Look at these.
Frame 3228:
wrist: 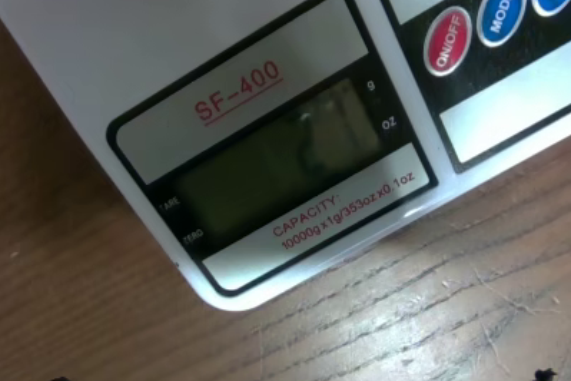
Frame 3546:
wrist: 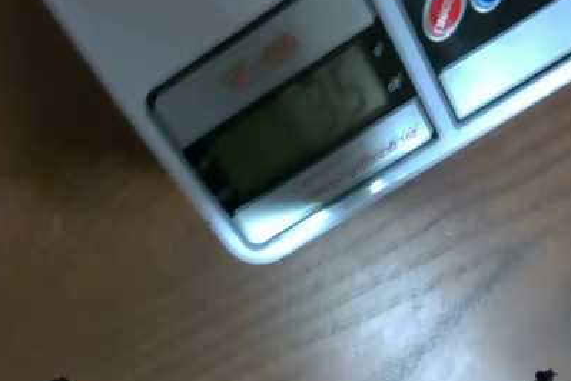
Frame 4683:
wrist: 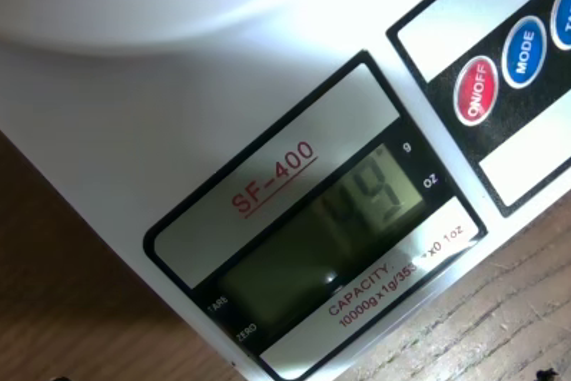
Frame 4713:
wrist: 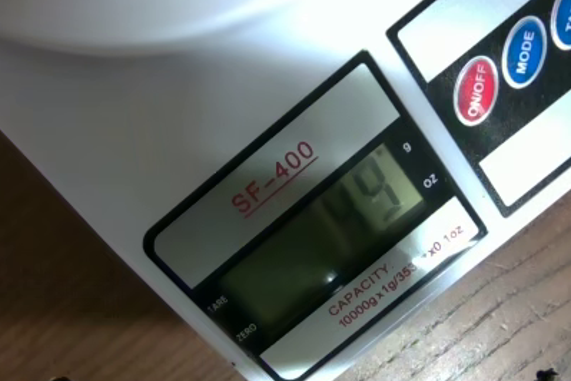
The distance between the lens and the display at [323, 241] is 11.4 centimetres.
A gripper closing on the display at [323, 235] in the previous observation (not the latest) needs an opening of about 2.2 centimetres.
